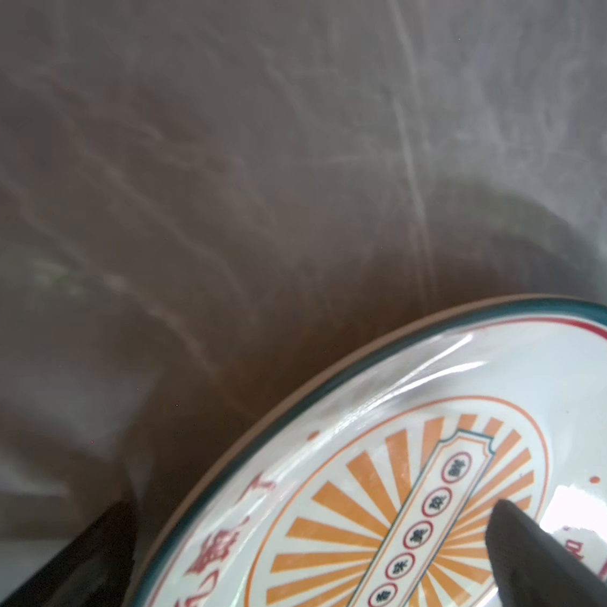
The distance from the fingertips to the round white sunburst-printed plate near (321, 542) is 2.3cm.
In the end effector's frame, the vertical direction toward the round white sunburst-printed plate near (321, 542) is down.
